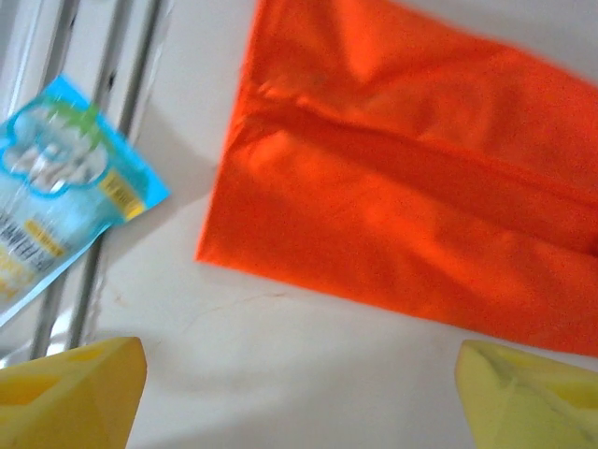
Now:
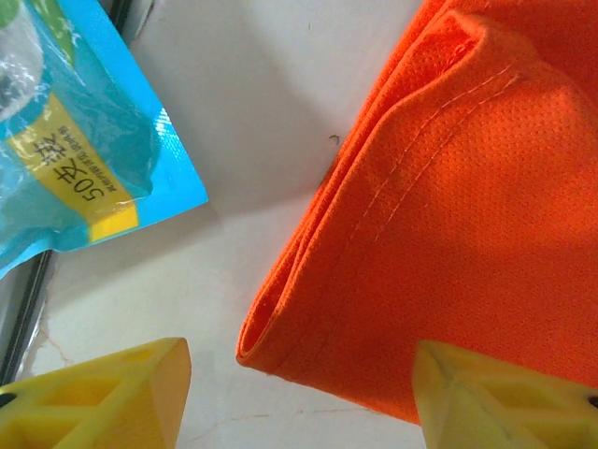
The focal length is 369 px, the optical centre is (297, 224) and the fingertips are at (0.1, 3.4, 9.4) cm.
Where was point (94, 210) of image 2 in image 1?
[127, 208]
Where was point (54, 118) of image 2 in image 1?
[111, 175]
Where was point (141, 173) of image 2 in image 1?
[143, 190]
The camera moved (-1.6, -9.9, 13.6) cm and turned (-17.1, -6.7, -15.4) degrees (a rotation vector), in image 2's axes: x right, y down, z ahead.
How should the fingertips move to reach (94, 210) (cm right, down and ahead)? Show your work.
Match in image 1: (127, 208)
Lens distortion: small
With the camera's turn undone = (127, 208) rotated by (17.1, 6.7, 15.4) degrees = (191, 56)
Shift in y = 56 - 210 = -154 px
Pixels from centre = 56 - 224 = -168 px
Depth = (focal length * move down - pixels from centre * move ahead) / shift = (369 * (-9.9) - (-168) * 13.6) / (-154) = (-3653.1 - (-2284.8)) / (-154) = -1368.3 / (-154) = 8.9 cm
Right of the camera = (x - centre x) * depth / focal length = (94 - 297) * 8.9 / 369 = -4.9 cm
Down from the camera = (y - centre y) * depth / focal length = (210 - 224) * 8.9 / 369 = -0.3 cm
Offset = (right, down, depth) - fingertips = (-4.9, -0.3, 8.9) - (0.1, 3.4, 9.4) = (-5.0, -3.7, -0.5) cm
Is that point where the fingertips would close? no
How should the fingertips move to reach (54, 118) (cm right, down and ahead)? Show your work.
Match in image 1: (111, 175)
Lens distortion: small
With the camera's turn undone = (111, 175) rotated by (17.1, 6.7, 15.4) degrees = (181, 15)
Shift in x = 181 - 54 = 127 px
Pixels from centre = 181 - 297 = -116 px
Depth = (focal length * move right - pixels from centre * move ahead) / shift = (369 * (-1.6) - (-116) * 13.6) / 127 = (-590.4 - (-1577.6)) / 127 = 987.2 / 127 = 7.8 cm
Right of the camera = (x - centre x) * depth / focal length = (54 - 297) * 7.8 / 369 = -5.1 cm
Down from the camera = (y - centre y) * depth / focal length = (118 - 224) * 7.8 / 369 = -2.2 cm
Offset = (right, down, depth) - fingertips = (-5.1, -2.2, 7.8) - (0.1, 3.4, 9.4) = (-5.2, -5.6, -1.6) cm
Is that point where the fingertips would close? no
